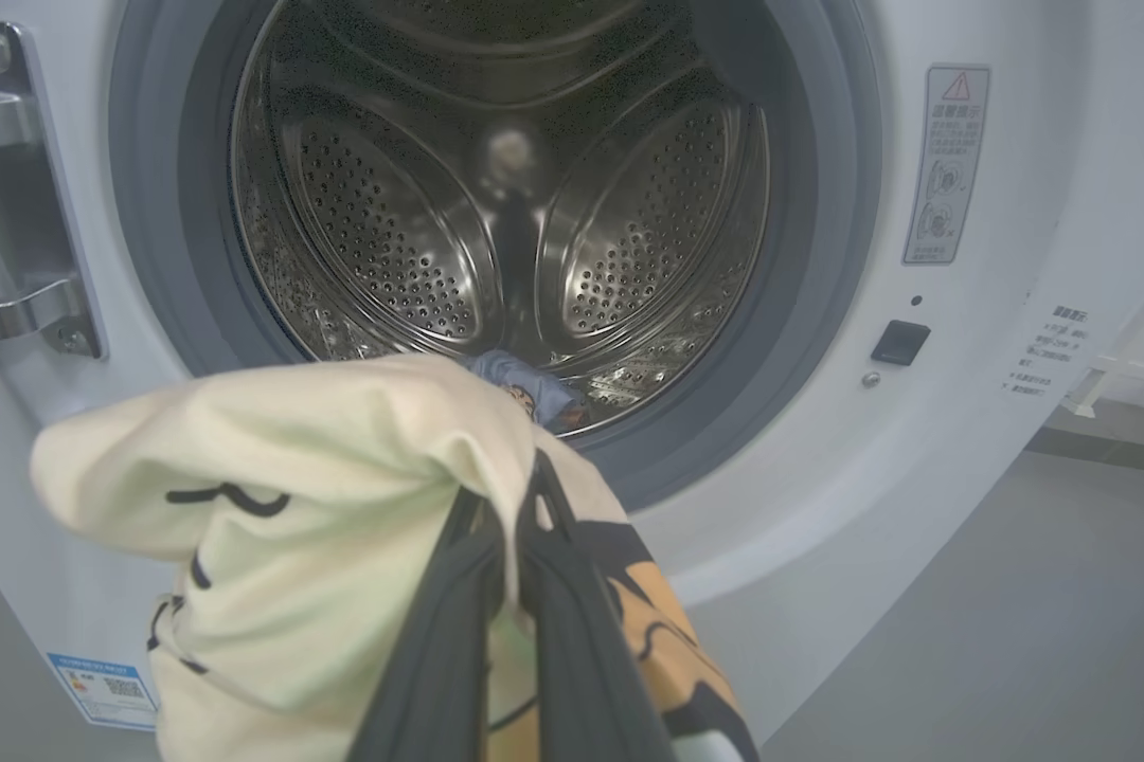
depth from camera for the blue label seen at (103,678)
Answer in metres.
0.372 m.
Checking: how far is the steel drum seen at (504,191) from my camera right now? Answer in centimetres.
48.8 cm.
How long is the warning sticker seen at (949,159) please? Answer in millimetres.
83 mm.
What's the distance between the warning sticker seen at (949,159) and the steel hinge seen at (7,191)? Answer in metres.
0.387 m.
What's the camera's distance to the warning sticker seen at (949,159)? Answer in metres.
0.208 m.
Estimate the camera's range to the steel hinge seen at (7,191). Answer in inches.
7.8 in.
